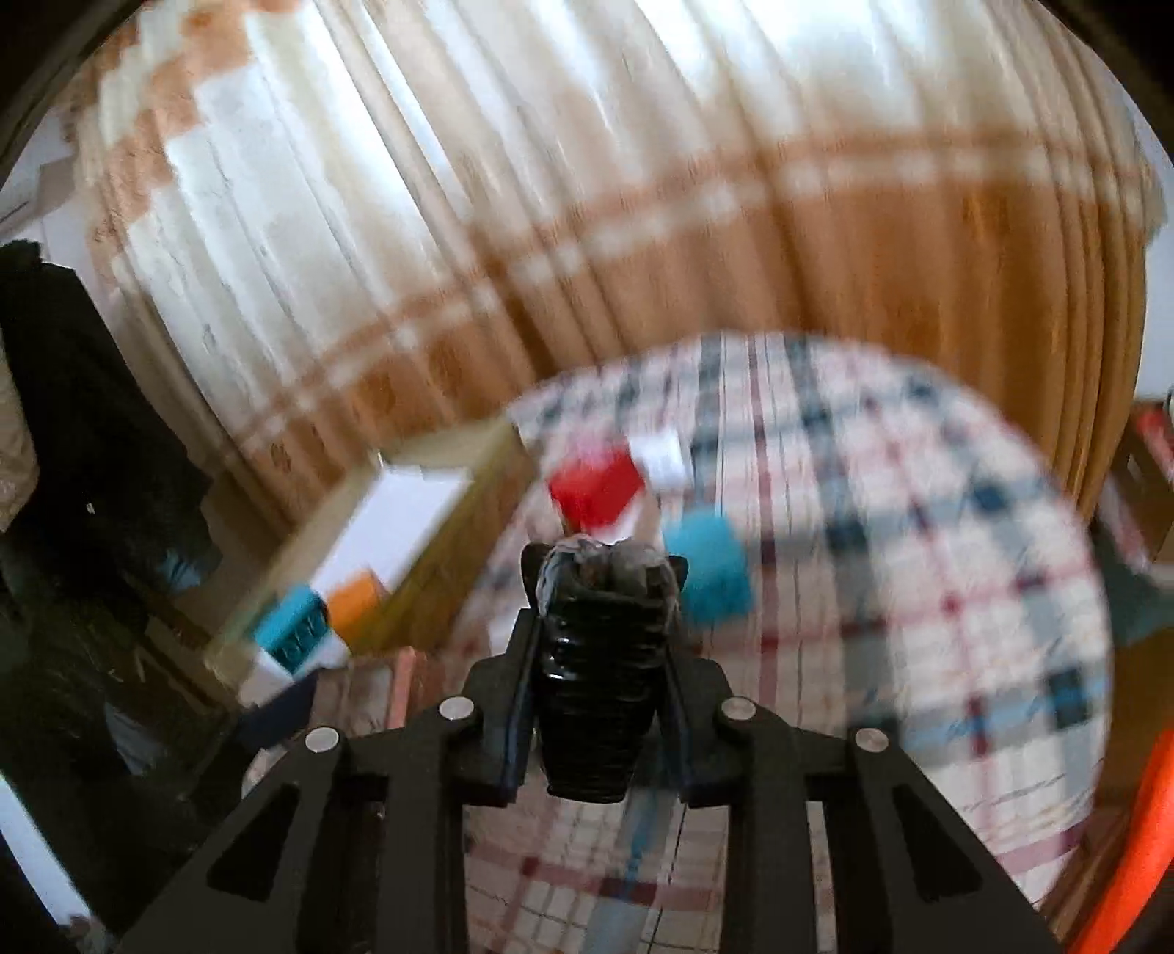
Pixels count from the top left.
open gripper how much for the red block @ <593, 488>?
Probably around 46mm.
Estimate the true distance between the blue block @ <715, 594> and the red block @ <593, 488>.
The distance is about 81mm.
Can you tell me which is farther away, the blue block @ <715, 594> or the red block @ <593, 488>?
The red block is the more distant one.
